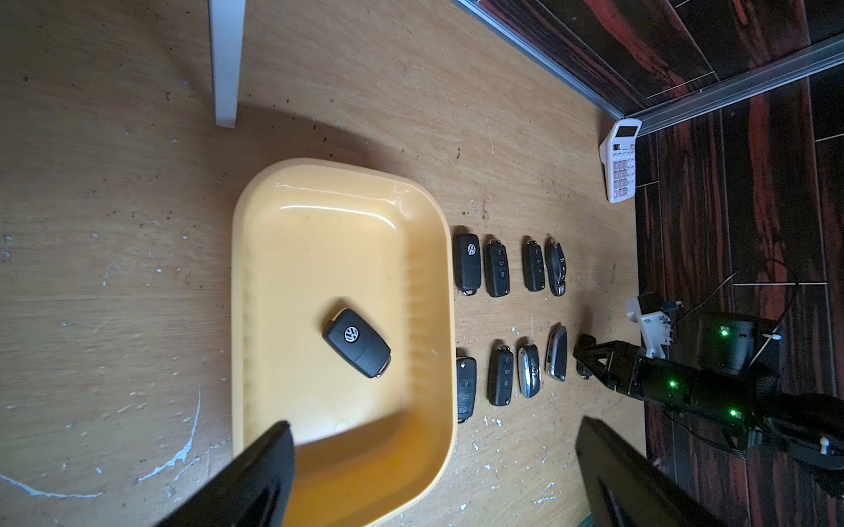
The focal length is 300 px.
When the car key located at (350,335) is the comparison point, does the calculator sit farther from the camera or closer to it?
farther
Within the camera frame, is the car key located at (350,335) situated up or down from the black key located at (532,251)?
down
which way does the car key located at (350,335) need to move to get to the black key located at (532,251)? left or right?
right
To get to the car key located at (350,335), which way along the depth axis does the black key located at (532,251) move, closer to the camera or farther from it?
closer
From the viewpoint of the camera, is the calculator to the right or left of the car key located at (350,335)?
right
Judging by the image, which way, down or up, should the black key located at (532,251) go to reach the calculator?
up
